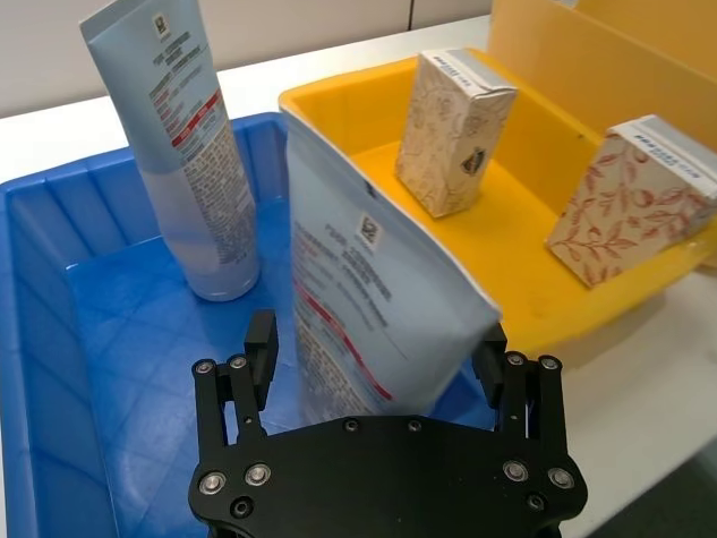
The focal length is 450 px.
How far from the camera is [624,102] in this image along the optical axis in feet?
0.965

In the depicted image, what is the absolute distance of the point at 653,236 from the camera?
0.234 metres

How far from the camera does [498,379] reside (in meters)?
0.145

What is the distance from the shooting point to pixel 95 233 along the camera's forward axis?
274 mm

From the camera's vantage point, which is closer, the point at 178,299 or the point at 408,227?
the point at 408,227

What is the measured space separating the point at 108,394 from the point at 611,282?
25.7cm

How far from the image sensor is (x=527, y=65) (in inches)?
13.62

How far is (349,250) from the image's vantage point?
0.353ft

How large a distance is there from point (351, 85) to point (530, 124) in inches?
5.14

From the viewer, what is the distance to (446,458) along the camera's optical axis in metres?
0.109

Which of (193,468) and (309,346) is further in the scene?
(193,468)

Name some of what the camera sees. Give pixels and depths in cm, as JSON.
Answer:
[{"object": "blue tray", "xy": [62, 369], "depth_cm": 21.0}]

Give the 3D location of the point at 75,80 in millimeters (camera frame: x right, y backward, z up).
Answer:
(-246, -383, 164)

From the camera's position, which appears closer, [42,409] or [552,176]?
[42,409]

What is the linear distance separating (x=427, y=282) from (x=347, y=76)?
260 millimetres

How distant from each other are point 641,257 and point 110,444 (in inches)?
11.53

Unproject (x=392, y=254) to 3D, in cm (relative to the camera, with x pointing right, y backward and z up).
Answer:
(0.7, -9.5, 0.3)

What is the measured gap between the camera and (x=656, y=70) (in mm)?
270
